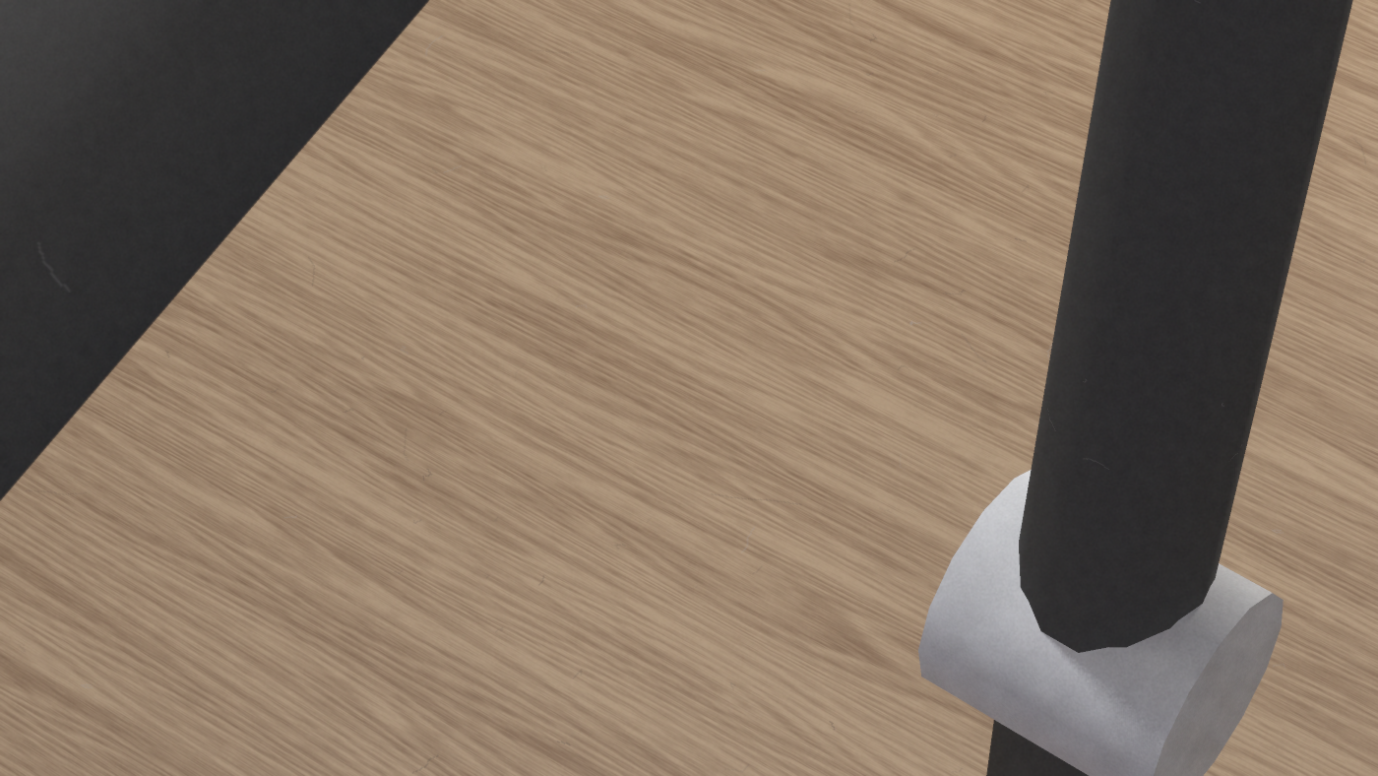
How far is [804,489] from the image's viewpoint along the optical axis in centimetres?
105.0

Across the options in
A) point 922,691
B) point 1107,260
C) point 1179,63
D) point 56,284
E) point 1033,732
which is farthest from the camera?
point 922,691

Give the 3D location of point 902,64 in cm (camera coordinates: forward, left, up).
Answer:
(120.1, -8.3, 12.6)

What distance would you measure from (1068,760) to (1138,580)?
0.07 meters

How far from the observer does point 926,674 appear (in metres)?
0.81

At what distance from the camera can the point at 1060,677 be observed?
2.559 feet

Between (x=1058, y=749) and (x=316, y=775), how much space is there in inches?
10.78

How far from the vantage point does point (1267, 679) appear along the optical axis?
3.268 ft

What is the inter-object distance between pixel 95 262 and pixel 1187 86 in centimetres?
36.0

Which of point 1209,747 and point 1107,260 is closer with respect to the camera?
point 1107,260

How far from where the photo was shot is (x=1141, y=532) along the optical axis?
74.4cm

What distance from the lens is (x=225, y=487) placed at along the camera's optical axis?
1.05m

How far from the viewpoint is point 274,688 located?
99.0cm

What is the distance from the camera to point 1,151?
1.079ft

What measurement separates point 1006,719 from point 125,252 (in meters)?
0.49

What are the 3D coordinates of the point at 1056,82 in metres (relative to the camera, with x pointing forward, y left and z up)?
(1.195, -0.142, 0.118)

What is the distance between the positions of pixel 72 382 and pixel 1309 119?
38.3cm

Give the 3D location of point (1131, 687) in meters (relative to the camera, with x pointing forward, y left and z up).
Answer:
(0.771, -0.111, -0.075)

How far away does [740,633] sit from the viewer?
1.01 m

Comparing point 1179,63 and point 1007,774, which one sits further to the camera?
point 1007,774

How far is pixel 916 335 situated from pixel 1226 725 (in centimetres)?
31.3

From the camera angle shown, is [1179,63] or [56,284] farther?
[1179,63]

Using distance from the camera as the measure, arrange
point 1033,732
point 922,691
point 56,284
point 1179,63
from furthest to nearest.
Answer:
point 922,691
point 1033,732
point 1179,63
point 56,284
